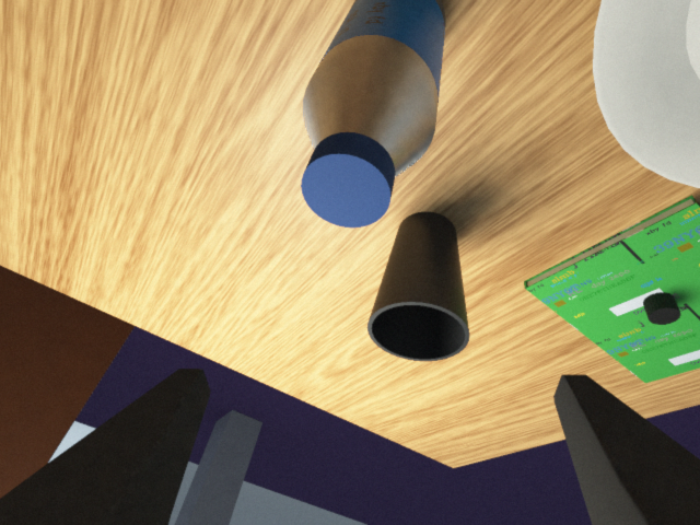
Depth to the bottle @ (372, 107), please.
Approximately 5.8 inches.
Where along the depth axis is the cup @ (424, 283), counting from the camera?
About 11.0 inches.
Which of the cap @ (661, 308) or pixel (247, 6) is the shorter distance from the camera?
Pixel (247, 6) is the nearer one.
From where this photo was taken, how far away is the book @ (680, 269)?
It's 12.8 inches away.
